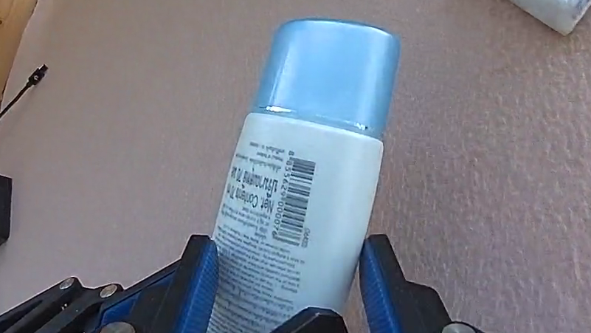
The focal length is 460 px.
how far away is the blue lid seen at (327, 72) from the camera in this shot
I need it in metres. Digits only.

0.116

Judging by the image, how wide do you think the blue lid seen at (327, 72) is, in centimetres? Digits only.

3.5

